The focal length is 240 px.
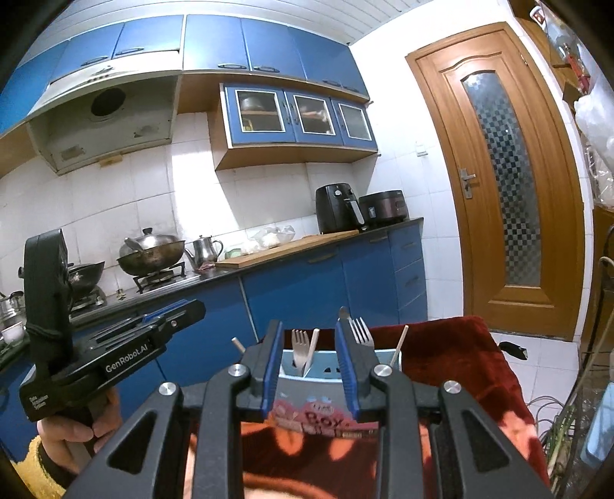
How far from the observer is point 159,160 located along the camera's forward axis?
3.284 feet

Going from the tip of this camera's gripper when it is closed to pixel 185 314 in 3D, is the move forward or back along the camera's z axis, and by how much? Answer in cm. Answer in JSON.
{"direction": "forward", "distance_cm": 4.7}

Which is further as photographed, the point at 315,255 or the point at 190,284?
the point at 315,255

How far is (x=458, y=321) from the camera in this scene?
0.45m

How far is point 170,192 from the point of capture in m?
1.05

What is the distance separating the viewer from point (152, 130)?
2.790ft

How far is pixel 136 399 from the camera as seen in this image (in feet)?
1.81

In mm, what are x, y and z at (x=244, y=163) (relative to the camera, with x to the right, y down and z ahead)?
(-362, -586, 1223)

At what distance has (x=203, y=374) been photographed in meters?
0.70

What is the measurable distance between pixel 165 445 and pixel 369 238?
3.875ft

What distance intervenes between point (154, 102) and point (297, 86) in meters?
0.80

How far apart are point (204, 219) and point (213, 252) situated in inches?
8.26

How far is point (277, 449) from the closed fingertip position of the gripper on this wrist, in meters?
0.25

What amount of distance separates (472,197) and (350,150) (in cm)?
82.6

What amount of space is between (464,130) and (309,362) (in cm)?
146.4

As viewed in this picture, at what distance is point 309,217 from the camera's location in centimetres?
154.5

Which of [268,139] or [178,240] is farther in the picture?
[268,139]

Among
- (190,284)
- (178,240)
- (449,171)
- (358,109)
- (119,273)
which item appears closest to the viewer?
(190,284)

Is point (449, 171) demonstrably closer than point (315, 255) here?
No

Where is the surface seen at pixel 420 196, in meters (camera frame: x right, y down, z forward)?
(0.747, -0.464, 1.388)

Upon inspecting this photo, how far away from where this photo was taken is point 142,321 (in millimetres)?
172

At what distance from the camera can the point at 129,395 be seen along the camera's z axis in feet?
1.77

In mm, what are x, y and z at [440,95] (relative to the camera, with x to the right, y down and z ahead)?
(821, -1053, 992)

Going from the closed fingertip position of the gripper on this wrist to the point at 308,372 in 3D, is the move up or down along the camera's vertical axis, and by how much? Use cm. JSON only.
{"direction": "down", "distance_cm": 11.4}

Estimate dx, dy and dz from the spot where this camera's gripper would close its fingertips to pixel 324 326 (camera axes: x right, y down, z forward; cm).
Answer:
(7.3, 22.3, 87.3)

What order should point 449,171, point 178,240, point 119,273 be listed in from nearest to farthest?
point 178,240, point 119,273, point 449,171

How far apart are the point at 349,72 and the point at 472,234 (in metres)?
1.39
